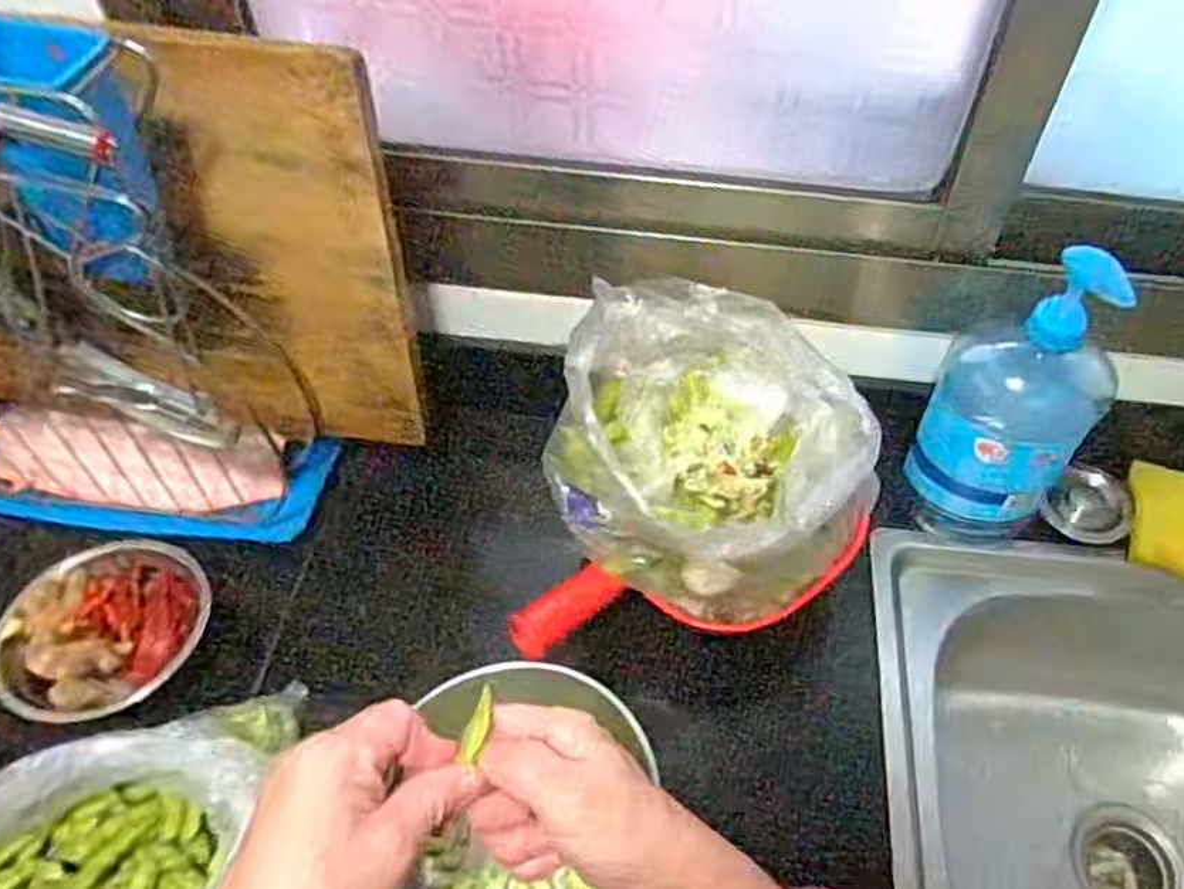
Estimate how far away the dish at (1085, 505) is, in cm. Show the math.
Edges: (1040, 505), (1131, 504)
Real size: about 8.1 cm
Size in the image = sqrt((1131 - 1040)^2 + (505 - 504)^2) = 91 px
Focal length: about 830 px
Depth = focal length * real size / size in the image = 830 * 8.1 / 91 = 73.9 cm
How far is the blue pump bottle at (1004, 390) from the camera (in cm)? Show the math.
Edges: (1114, 256), (925, 528)
Real size: about 25.0 cm
Size in the image = sqrt((1114 - 925)^2 + (528 - 256)^2) = 331 px
Depth = focal length * real size / size in the image = 830 * 25.0 / 331 = 62.7 cm
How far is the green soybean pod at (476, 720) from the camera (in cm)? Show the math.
Edges: (491, 685), (458, 762)
Real size: about 4.0 cm
Size in the image = sqrt((491 - 458)^2 + (762 - 685)^2) = 84 px
Depth = focal length * real size / size in the image = 830 * 4.0 / 84 = 39.5 cm
